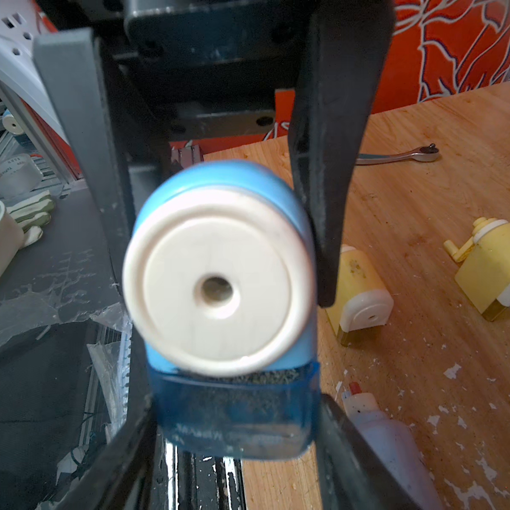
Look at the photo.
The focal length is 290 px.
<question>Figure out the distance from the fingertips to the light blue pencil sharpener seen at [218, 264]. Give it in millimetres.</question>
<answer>About 55 millimetres</answer>
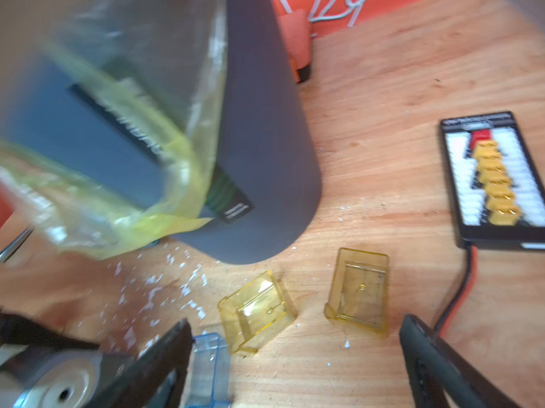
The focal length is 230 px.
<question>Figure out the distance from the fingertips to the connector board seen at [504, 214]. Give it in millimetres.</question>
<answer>About 199 millimetres</answer>
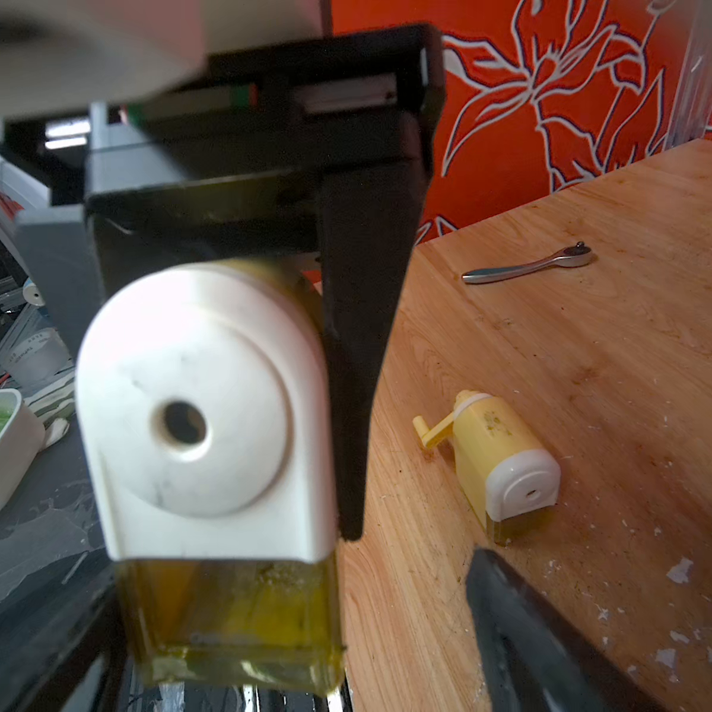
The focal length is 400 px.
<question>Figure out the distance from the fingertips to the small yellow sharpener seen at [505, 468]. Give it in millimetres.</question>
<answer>About 209 millimetres</answer>
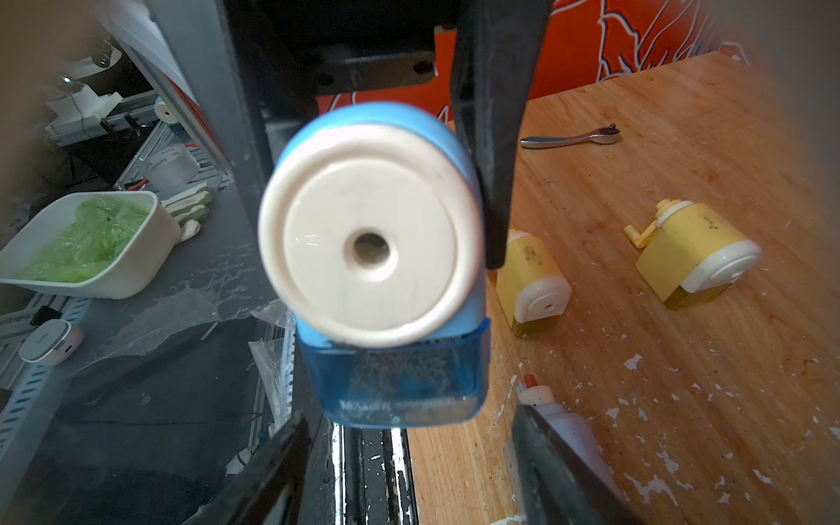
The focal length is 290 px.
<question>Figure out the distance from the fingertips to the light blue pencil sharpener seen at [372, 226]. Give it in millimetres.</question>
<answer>About 67 millimetres</answer>
